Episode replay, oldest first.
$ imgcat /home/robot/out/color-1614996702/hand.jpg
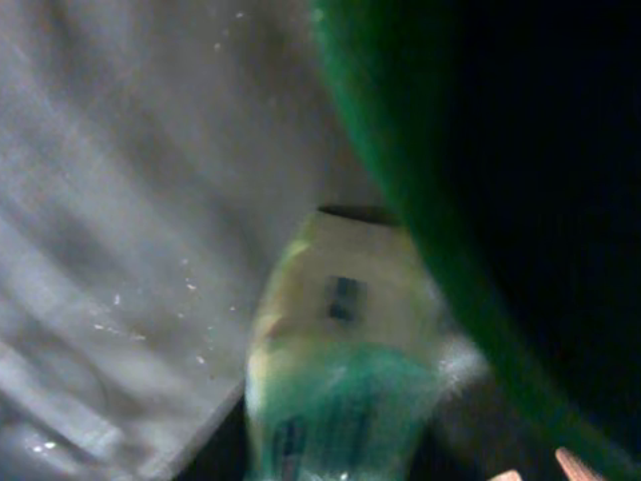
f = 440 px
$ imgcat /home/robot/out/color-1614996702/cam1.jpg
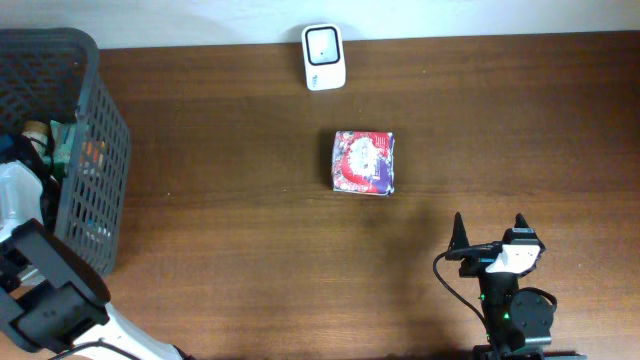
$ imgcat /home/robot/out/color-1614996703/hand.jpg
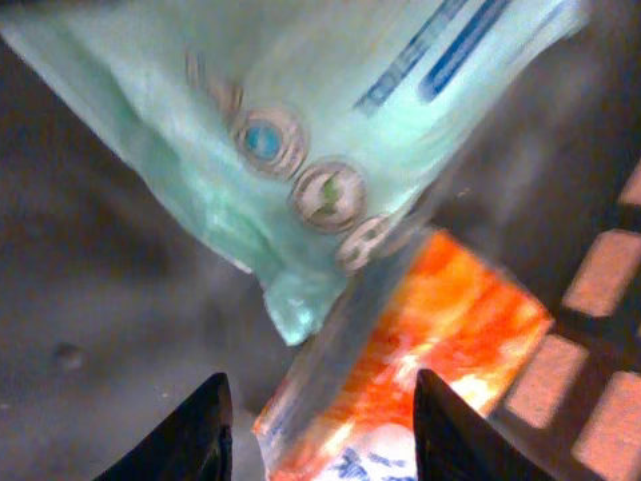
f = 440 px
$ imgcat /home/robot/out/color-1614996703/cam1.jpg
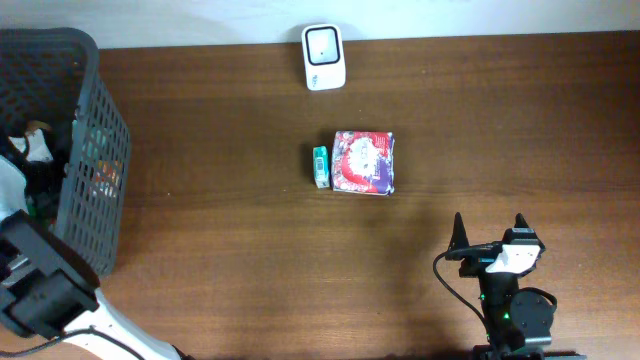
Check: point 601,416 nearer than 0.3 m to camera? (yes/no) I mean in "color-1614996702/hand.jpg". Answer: Yes.
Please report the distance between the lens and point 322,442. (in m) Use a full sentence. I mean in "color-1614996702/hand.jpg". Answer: Seen from the camera, point 322,442 lies at a depth of 0.076 m.
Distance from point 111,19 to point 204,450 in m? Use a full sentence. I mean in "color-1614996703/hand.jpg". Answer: Point 204,450 and point 111,19 sit about 0.090 m from each other.
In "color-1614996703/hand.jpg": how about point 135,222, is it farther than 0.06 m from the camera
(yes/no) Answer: Yes.
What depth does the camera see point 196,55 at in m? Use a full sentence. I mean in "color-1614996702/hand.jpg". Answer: The estimated depth of point 196,55 from the camera is 0.088 m.
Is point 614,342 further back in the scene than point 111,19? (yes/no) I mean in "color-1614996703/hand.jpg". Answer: Yes.
